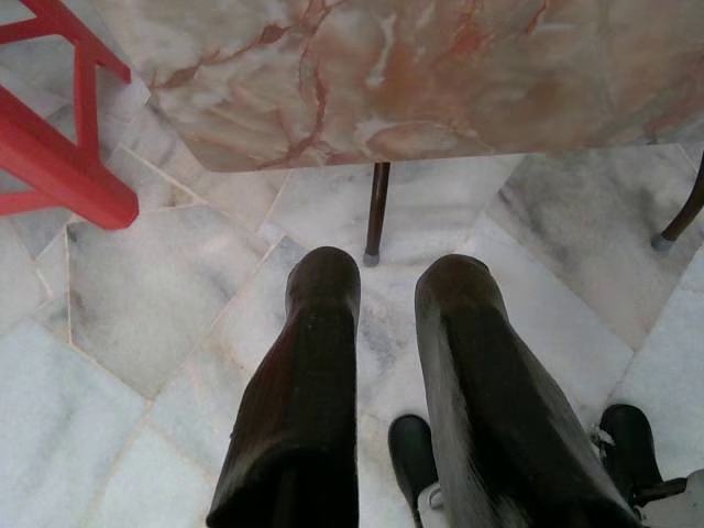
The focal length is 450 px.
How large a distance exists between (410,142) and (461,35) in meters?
0.14

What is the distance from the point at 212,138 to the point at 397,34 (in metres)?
0.21

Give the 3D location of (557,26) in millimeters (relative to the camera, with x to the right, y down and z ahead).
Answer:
(151, -176, 332)

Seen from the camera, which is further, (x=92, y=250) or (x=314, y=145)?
(x=92, y=250)

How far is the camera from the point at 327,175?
75.1 centimetres

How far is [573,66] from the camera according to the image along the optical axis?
37.2 cm

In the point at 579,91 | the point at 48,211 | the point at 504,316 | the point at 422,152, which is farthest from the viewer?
the point at 48,211

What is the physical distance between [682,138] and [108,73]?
923 millimetres

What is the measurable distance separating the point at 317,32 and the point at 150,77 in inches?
5.65

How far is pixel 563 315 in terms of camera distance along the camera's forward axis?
675mm

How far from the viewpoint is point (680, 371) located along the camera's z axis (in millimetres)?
649

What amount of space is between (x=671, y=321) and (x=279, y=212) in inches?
25.07

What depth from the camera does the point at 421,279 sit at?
0.332ft

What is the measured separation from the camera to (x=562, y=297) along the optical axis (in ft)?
2.24

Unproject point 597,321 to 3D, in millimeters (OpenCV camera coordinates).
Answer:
(368, 96, 671)

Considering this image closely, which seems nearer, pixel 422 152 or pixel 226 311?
pixel 422 152

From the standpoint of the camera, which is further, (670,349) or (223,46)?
(670,349)

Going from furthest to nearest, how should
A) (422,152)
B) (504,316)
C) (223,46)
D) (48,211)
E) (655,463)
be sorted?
(48,211) > (655,463) > (422,152) > (223,46) > (504,316)

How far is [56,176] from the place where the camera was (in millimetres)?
599

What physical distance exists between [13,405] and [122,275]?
0.835 feet

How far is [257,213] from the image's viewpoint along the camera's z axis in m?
0.74

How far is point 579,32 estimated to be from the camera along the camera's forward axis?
338 millimetres

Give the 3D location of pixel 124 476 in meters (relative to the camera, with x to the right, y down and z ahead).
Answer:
(-0.346, 0.323, 0.645)
